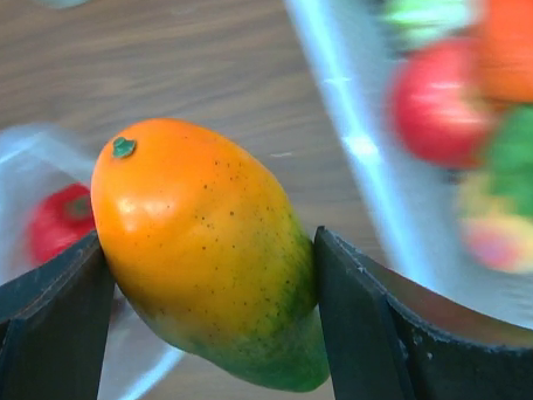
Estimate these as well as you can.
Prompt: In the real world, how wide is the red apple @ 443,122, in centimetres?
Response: Approx. 4.9 centimetres.

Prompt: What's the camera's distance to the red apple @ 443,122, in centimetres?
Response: Approx. 25.1 centimetres.

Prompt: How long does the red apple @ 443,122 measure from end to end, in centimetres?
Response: Approx. 7.3 centimetres.

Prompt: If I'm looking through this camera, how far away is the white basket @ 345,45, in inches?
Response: Approx. 11.2 inches.

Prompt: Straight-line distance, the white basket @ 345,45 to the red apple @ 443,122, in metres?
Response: Approx. 0.076 metres.

